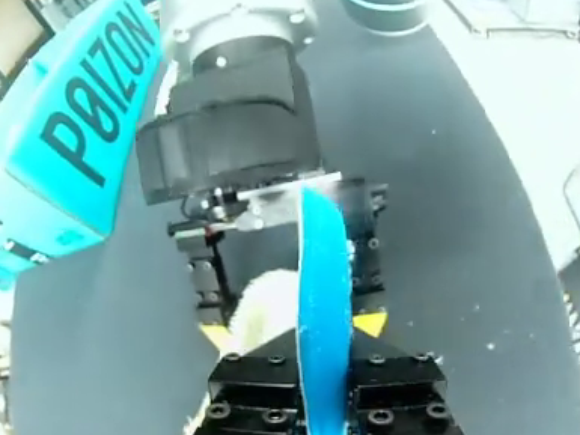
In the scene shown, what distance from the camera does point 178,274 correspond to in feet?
0.854

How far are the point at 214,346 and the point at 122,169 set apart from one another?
24.1cm

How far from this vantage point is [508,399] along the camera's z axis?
0.149 metres

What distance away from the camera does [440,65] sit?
0.284 metres

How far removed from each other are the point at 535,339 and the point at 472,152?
0.525 ft

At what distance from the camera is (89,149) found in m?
0.295

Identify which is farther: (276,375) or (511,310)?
(511,310)

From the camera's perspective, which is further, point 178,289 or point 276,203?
point 178,289

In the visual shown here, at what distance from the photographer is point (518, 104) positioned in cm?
103.5

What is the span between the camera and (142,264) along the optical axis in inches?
10.88

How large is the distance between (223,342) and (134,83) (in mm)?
374

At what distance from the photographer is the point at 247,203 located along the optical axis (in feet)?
0.572

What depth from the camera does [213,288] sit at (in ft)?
0.628

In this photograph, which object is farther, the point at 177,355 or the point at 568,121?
the point at 568,121

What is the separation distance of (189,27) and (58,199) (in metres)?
0.219

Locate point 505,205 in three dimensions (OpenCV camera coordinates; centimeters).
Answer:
(16.6, -0.9, 20.6)

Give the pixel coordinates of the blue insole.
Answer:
[320, 280]

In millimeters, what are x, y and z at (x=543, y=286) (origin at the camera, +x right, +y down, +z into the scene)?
(180, 51, 172)
